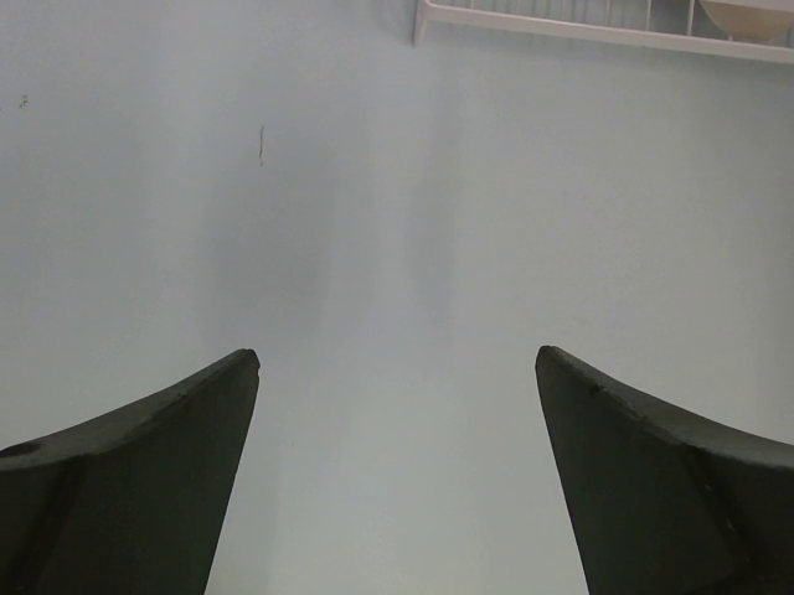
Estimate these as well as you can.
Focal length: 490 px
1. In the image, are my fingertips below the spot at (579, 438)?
no
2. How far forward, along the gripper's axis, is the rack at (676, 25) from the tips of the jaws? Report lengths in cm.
27 centimetres
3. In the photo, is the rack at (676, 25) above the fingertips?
yes
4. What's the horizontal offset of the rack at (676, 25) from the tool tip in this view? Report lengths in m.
right by 0.19 metres
